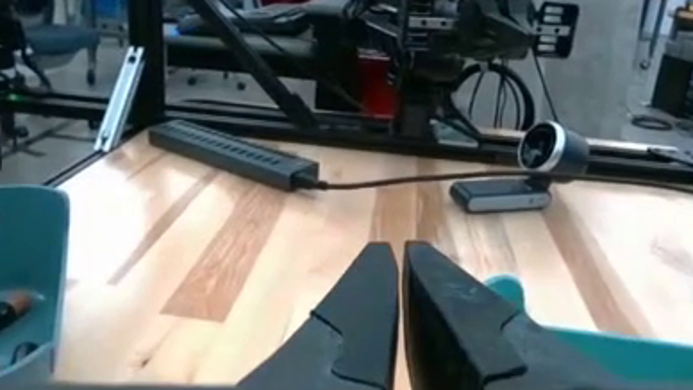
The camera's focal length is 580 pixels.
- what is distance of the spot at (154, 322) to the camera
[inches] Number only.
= 15.3
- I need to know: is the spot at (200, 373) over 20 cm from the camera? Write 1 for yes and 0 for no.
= 1
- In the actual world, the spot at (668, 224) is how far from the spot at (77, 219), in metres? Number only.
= 0.592
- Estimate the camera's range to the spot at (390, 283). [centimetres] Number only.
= 8.5
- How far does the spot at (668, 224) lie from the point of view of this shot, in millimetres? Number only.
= 612
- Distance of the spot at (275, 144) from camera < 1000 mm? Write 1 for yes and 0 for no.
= 1
